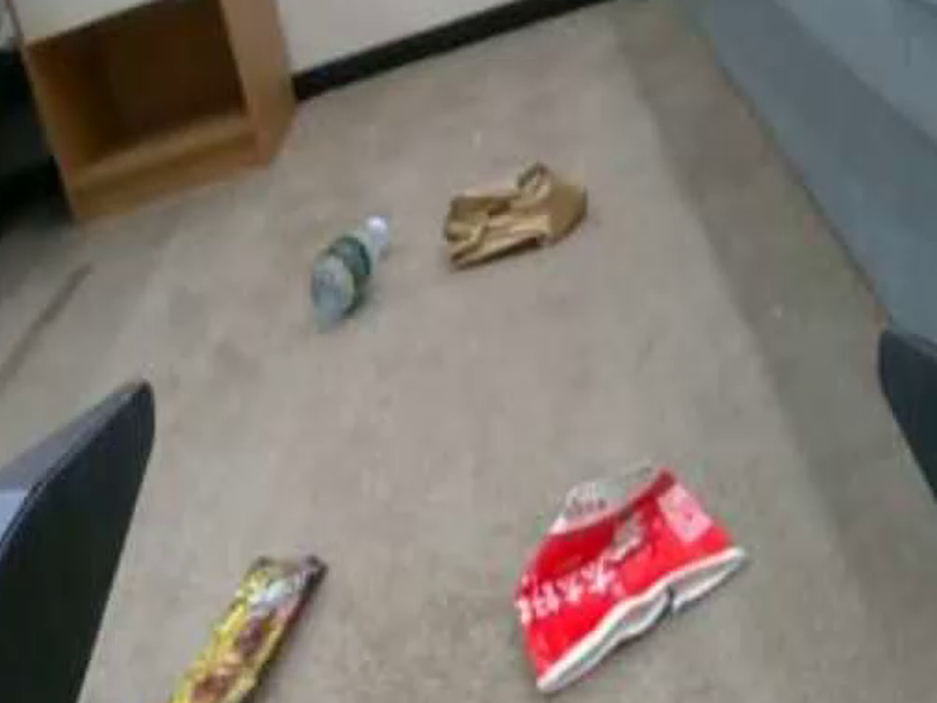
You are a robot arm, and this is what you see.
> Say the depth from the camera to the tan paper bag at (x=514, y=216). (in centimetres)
It's 113 centimetres away.
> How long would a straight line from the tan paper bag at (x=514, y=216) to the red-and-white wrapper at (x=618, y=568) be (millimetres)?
Roughly 526 millimetres.
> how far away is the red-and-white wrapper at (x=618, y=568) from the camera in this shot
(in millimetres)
About 649 millimetres.
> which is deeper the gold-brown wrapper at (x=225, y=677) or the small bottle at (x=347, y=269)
I think the small bottle.
